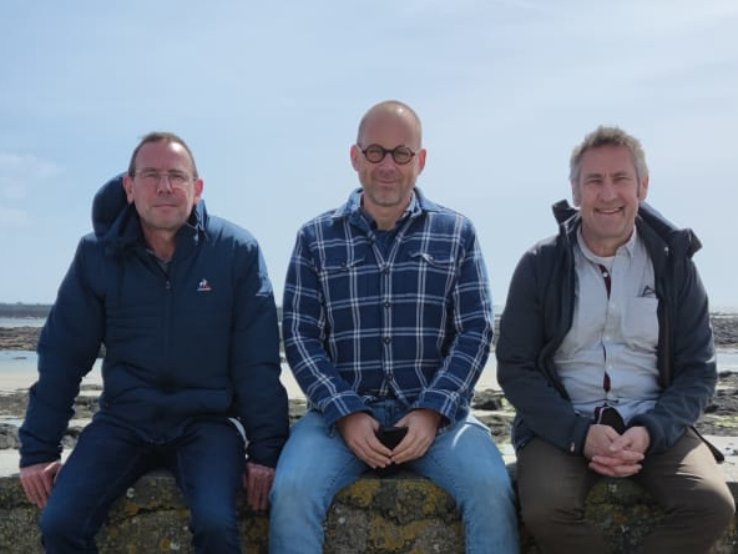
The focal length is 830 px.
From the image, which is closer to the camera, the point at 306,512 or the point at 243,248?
the point at 306,512

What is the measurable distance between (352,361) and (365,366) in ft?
0.21

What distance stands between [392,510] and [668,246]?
153cm

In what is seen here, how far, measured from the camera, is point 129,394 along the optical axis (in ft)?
10.8

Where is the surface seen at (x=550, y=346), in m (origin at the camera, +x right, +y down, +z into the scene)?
(0.71, 0.27, 3.27)

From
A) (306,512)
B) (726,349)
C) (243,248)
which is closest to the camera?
(306,512)

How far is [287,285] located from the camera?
11.7ft

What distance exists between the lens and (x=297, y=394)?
1481 cm

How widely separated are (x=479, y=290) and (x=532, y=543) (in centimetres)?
102

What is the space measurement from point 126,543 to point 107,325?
87 cm

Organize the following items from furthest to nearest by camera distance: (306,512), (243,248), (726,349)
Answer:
(726,349), (243,248), (306,512)

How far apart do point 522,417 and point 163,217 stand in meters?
1.64

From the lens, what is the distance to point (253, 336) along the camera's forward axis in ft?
11.1

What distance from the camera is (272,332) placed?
3440 millimetres

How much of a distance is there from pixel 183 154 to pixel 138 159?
0.18 m

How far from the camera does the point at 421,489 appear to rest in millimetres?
3150

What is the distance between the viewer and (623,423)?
124 inches

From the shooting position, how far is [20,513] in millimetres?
3228

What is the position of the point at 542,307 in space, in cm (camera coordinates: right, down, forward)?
(69, 12, 333)

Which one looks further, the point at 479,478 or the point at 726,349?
the point at 726,349

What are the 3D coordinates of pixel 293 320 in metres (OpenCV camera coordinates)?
(-0.31, 0.18, 3.47)

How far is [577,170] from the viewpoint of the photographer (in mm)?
3455
